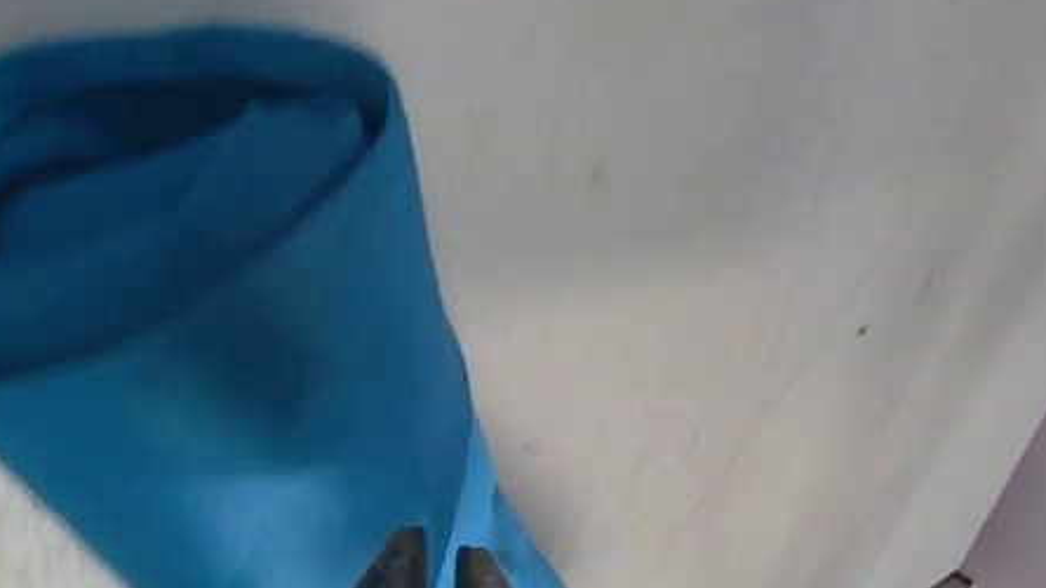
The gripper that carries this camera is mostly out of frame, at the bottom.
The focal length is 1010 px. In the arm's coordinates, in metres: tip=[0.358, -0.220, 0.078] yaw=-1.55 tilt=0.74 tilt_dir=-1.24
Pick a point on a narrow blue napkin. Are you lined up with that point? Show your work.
Narrow blue napkin: at (153, 271)
Spot straight below the gripper: (299, 449)
Gap right in the picture ≈ -0.016 m
Gap up in the picture ≈ 0.037 m
Picture right, in the arm's axes = (cos(yaw), sin(yaw)) = (cos(-1.55), sin(-1.55)) = (0.021, -1.000)
Picture up, in the arm's axes = (-sin(yaw), cos(yaw)) = (1.000, 0.021)
Move = gap right × picture right + gap up × picture up = -0.016 × (0.021, -1.000) + 0.037 × (1.000, 0.021) = (0.037, 0.017) m
Target = tip + move = (0.358, -0.220) + (0.037, 0.017) = (0.395, -0.203) m
Length of the move = √(0.037² + 0.017²) = 0.041 m
Lined up (within 0.02 m)? 0.041 ≥ 0.02, so no
